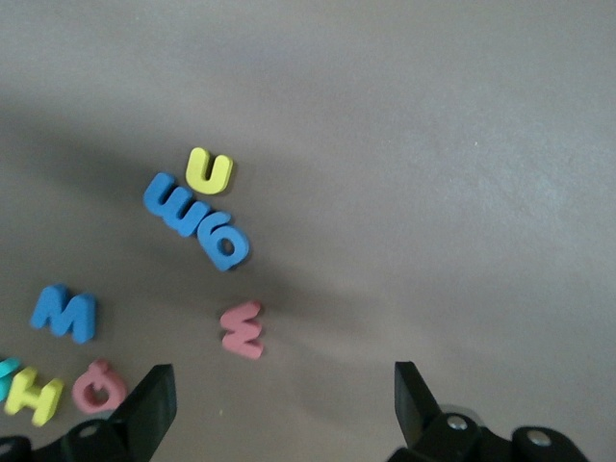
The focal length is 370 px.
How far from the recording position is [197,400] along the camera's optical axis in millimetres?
248

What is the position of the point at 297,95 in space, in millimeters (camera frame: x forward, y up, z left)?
(210, 77, 7)

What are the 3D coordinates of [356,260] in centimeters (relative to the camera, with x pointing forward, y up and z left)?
(22.4, -1.7, -2.8)

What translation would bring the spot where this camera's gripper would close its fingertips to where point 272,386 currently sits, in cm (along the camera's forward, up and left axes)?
(7.8, -4.1, 1.3)

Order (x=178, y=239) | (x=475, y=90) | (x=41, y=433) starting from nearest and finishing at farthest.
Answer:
(x=475, y=90), (x=178, y=239), (x=41, y=433)

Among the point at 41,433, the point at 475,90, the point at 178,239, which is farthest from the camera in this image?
the point at 41,433

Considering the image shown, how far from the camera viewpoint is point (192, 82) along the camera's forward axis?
8.40 inches

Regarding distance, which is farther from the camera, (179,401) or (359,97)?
(179,401)

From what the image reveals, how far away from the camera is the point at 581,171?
0.673 feet

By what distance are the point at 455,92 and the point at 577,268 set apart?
124 mm

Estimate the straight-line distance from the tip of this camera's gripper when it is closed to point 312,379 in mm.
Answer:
84

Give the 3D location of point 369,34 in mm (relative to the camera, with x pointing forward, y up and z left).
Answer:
(202, 108, -32)

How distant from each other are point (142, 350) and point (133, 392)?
0.133 m

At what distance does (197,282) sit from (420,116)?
165 mm

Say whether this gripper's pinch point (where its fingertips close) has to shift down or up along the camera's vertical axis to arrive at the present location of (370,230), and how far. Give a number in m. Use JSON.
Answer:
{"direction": "up", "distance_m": 0.061}

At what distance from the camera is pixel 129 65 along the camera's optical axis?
0.214 metres

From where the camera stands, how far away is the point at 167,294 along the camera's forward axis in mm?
237

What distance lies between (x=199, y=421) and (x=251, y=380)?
4.9 centimetres

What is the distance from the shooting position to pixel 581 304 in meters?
0.218

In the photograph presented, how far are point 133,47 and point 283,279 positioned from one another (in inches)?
6.34

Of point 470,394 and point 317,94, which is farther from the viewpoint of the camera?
point 470,394

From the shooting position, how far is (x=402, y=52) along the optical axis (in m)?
0.202

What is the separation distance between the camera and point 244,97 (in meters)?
0.213

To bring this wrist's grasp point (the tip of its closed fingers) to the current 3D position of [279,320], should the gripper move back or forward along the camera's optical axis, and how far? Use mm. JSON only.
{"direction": "forward", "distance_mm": 70}

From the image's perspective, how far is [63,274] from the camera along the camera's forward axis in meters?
0.240

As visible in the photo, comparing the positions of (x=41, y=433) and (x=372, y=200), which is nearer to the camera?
(x=372, y=200)

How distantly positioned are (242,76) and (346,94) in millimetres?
60
